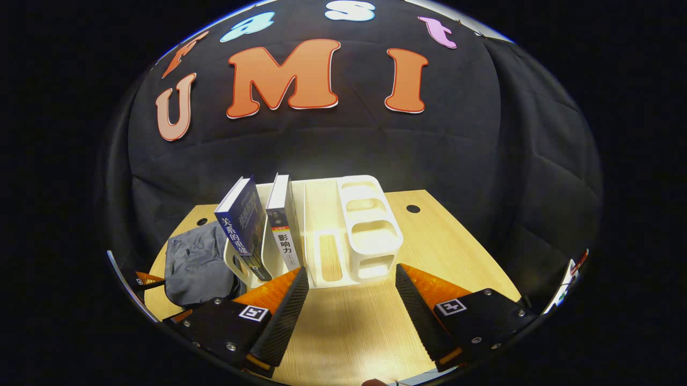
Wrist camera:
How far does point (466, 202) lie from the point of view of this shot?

0.723 metres

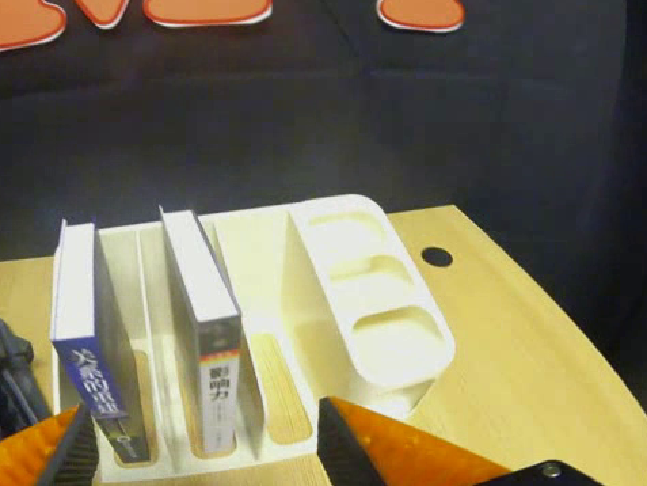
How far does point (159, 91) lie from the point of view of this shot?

0.465 metres

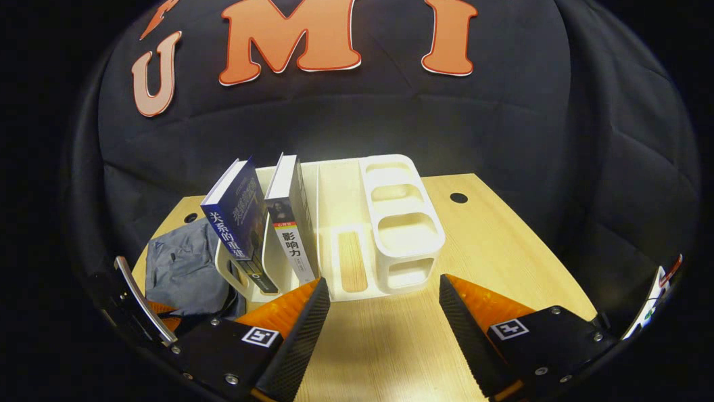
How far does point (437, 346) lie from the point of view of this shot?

0.258 metres

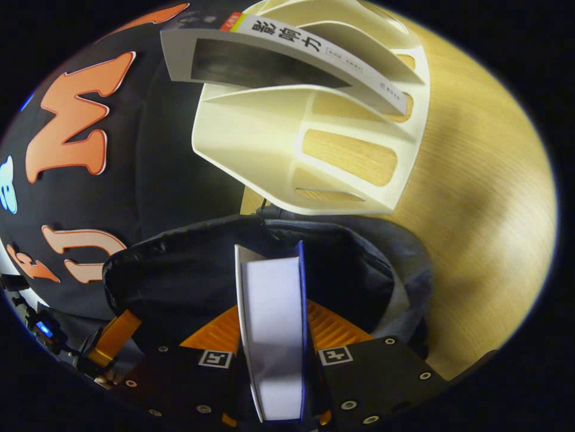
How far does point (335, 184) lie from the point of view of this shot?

0.255 metres

